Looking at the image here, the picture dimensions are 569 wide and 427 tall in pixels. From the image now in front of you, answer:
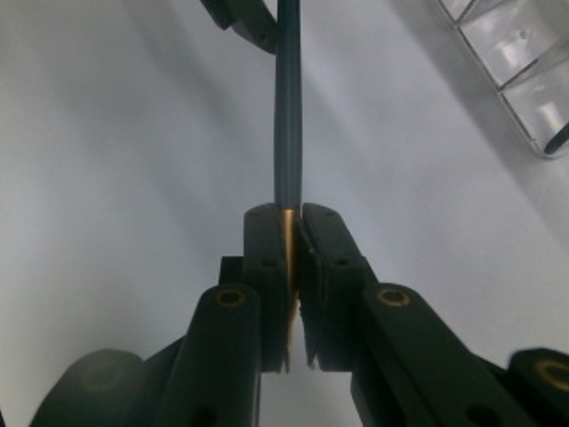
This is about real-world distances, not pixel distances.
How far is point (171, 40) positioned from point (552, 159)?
207 millimetres

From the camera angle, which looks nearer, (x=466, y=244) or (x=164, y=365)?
(x=164, y=365)

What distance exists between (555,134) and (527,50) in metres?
0.044

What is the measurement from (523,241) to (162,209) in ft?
0.593

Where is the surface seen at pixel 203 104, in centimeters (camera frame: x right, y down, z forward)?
(-4.4, -5.9, 20.6)

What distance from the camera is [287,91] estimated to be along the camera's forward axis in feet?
0.307

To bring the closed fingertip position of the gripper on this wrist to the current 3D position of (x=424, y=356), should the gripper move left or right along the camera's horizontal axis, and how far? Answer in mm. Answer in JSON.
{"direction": "right", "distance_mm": 20}

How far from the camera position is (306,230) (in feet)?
0.300

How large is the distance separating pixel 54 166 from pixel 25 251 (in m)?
0.049

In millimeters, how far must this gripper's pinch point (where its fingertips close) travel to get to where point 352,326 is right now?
42

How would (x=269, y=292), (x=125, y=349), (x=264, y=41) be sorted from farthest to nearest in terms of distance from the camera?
1. (x=125, y=349)
2. (x=264, y=41)
3. (x=269, y=292)

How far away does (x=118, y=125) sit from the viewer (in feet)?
0.673

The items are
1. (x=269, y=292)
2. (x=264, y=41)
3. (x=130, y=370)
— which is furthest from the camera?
(x=264, y=41)

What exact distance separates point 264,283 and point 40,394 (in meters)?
0.185

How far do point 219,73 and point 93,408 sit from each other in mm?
190

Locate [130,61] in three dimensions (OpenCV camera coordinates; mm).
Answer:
(-86, -85, 210)

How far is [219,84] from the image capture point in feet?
0.679

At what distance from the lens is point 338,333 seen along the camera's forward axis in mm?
77

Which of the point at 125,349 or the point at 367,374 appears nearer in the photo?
the point at 367,374

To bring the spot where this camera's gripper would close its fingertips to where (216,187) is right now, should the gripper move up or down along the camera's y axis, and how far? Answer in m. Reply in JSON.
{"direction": "up", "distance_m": 0.020}

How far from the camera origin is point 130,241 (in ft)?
0.648

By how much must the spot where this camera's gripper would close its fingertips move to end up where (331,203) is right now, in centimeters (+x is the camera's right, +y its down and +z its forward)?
(2.3, -1.1, 8.6)

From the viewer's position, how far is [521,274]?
0.637 ft

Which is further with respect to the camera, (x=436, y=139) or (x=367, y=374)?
(x=436, y=139)

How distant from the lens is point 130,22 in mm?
212

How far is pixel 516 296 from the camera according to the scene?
0.193m

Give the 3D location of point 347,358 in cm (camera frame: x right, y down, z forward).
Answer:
(1.2, 2.9, 7.8)
